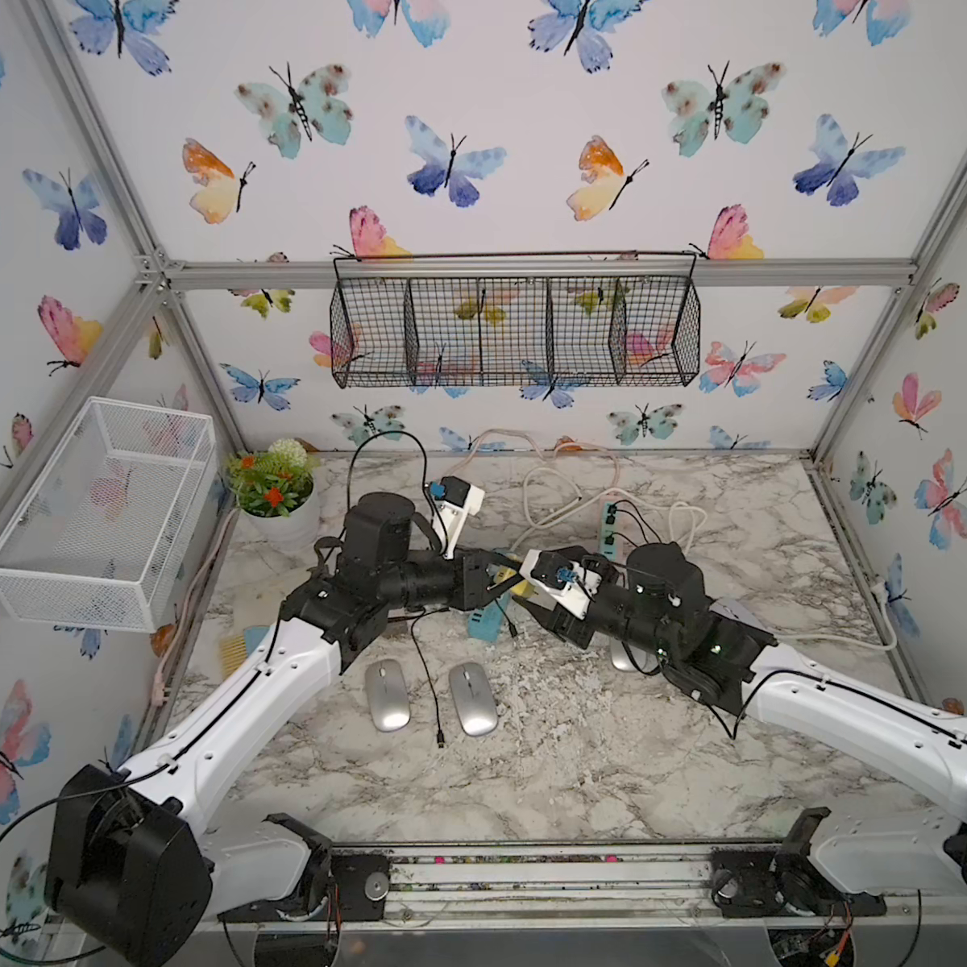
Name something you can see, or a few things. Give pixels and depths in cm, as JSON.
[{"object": "grey mouse near blue strip", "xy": [475, 702], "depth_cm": 88.9}, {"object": "silver mouse", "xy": [386, 682], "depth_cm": 90.9}, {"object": "black usb cable", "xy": [441, 740], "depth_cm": 87.0}, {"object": "potted plant white pot", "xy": [263, 529], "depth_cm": 102.5}]
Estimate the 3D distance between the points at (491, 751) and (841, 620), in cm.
60.9
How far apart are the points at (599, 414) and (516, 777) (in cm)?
69.2
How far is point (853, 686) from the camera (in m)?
0.51
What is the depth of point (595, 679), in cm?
93.3
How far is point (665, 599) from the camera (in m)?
0.58
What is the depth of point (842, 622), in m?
0.99
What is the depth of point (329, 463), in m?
1.23
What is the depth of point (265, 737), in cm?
48.9
